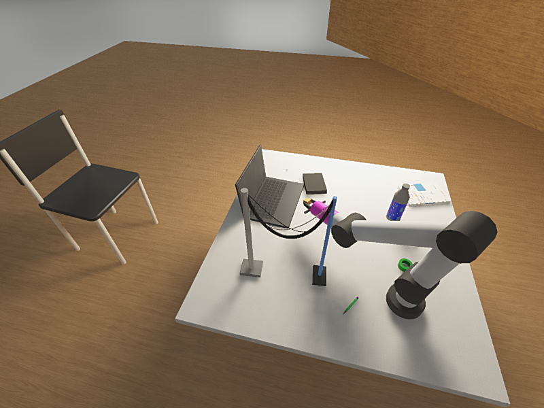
Operator: is the camera less than 0.8 m away from the spot at pixel (123,250)
Robot: no
Operator: is the camera less than 0.8 m away from the box at (314,183)
Robot: no
Operator: is the camera less than 0.8 m away from the laptop at (268,192)
Robot: no
